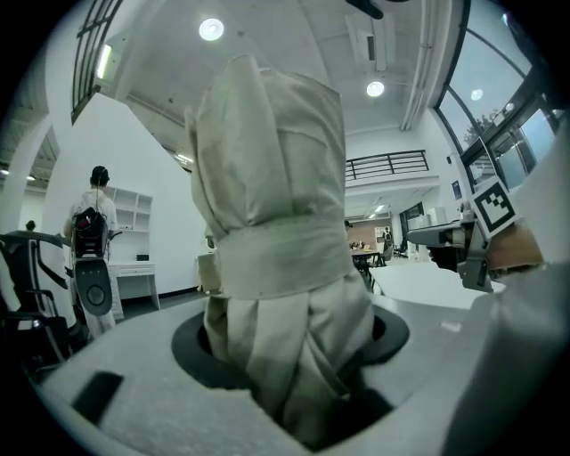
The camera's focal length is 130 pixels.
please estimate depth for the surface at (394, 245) Around 217 inches.
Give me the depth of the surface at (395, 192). 136 inches or so.
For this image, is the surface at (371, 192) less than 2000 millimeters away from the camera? No.
